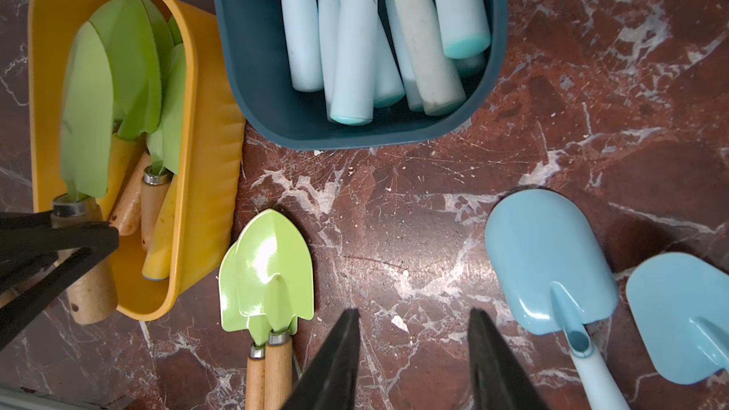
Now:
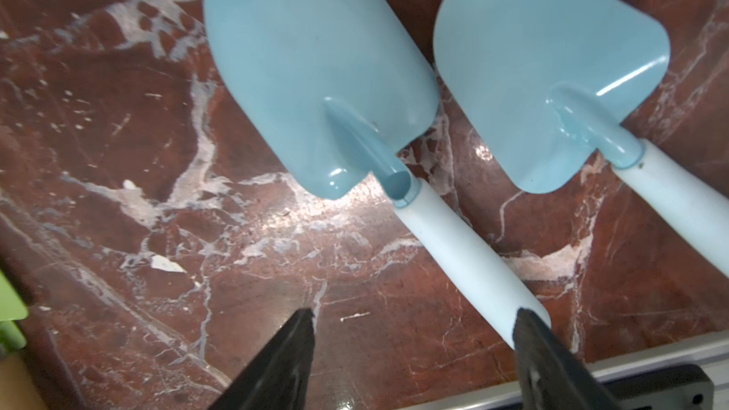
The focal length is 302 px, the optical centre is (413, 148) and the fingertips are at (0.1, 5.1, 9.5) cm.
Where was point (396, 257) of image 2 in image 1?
[548, 381]
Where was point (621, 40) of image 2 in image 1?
out of view
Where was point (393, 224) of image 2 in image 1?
[555, 357]
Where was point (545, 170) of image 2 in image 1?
[681, 369]
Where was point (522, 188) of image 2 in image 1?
[658, 372]
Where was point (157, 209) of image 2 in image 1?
[413, 291]
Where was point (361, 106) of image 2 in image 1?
[573, 292]
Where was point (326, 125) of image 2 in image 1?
[549, 294]
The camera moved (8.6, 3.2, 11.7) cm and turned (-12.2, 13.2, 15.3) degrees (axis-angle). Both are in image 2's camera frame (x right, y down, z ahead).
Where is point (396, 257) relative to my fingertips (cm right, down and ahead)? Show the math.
Match in image 1: (548, 381)
Lens distortion: small
With the camera's turn undone = (548, 381) rotated by (12.2, -13.2, -15.3) degrees = (499, 253)
Disparity in x = 499 - 396 = 103 px
Pixels from centre = 499 - 413 = 86 px
Depth = (focal length * move right - pixels from centre * move ahead) / disparity = (302 * 8.6 - 86 * 11.7) / 103 = (2597.2 - 1006.2) / 103 = 1591 / 103 = 15.4 cm
Right of the camera ~ -0.8 cm
Down from the camera ~ 5.2 cm
From the fingertips = (right, down, depth) - fingertips = (-0.8, 5.2, 15.4) - (0.1, 5.1, 9.5) = (-0.9, 0.1, 5.9) cm
Would closing now pinch that exact spot? no
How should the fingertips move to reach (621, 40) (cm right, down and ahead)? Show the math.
Match in image 1: out of view, so can't triangulate
Estimated depth ~ 10.9 cm
Right of the camera ~ 7.6 cm
Down from the camera ~ -3.7 cm
From the fingertips = (right, down, depth) - fingertips = (7.6, -3.7, 10.9) - (0.1, 5.1, 9.5) = (7.5, -8.8, 1.4) cm
Would closing now pinch that exact spot? no
